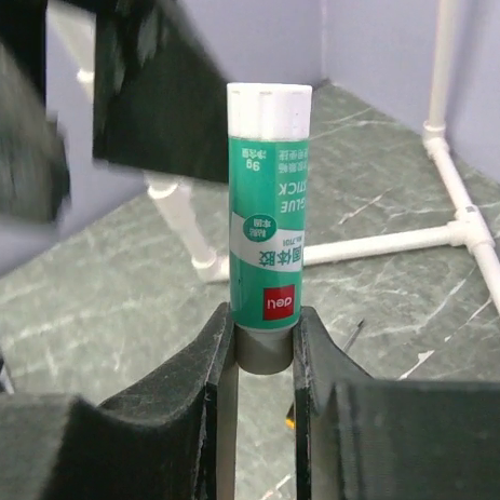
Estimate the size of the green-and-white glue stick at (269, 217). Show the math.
Physical size: about 7.4 cm
Edges: (269, 84), (269, 373)
Size in the image = 373 - 84 = 289 px
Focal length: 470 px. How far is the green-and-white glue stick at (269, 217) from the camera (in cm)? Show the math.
Depth = focal length * physical size / size in the image = 470 * 7.4 / 289 = 12.0 cm
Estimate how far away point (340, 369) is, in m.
0.090
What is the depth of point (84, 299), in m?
0.671
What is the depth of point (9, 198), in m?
0.069
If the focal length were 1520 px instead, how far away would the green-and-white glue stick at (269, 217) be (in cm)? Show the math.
Depth = focal length * physical size / size in the image = 1520 * 7.4 / 289 = 38.9 cm
